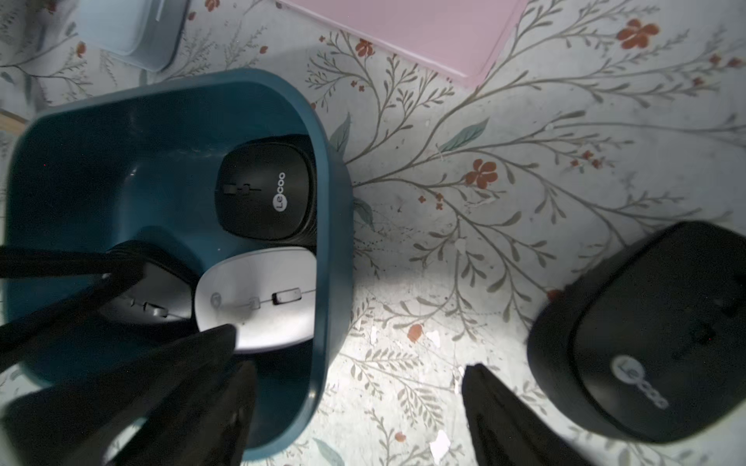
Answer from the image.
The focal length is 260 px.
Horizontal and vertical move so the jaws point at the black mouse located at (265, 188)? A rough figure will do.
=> 54 millimetres to the left, then 42 millimetres up
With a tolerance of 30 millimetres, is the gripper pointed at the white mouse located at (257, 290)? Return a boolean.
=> false
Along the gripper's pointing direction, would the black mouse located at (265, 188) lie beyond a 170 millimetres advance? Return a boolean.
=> false
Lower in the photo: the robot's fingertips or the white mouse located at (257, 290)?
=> the robot's fingertips
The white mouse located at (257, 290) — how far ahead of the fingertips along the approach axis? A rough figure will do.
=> 49 millimetres
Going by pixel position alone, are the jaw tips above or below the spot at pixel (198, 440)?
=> above
